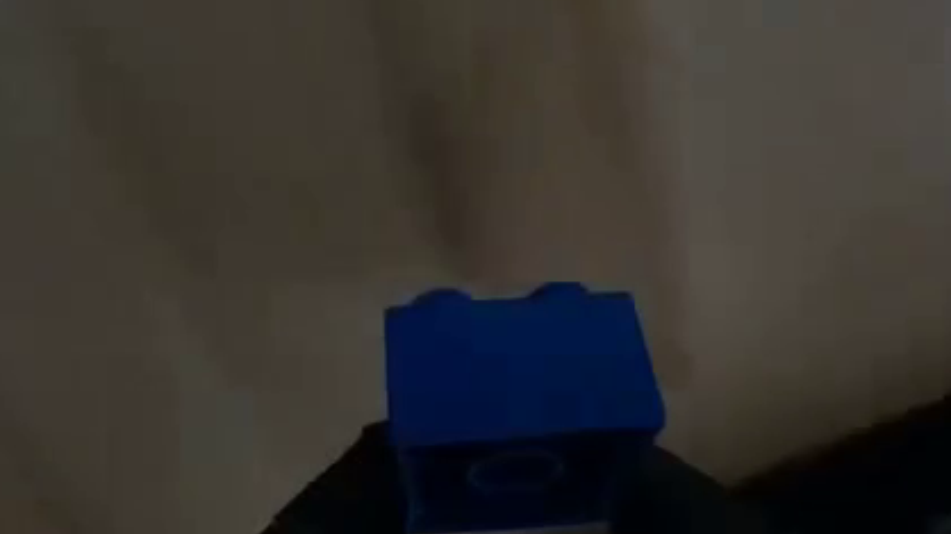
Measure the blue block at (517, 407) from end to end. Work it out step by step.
True span: about 3.2 cm
Edge pixels: (391, 415), (661, 399)
Span in the image = sqrt((661 - 391)^2 + (415 - 399)^2) = 270 px
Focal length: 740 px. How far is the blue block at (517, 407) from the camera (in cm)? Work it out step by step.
Distance from the camera = focal length * true span / span in the image = 740 * 3.2 / 270 = 8.8 cm
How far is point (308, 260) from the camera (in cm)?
13.2
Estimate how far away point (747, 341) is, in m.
0.161
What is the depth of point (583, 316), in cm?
9.3
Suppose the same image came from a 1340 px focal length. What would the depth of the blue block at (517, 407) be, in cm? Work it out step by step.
Distance from the camera = focal length * true span / span in the image = 1340 * 3.2 / 270 = 15.9 cm
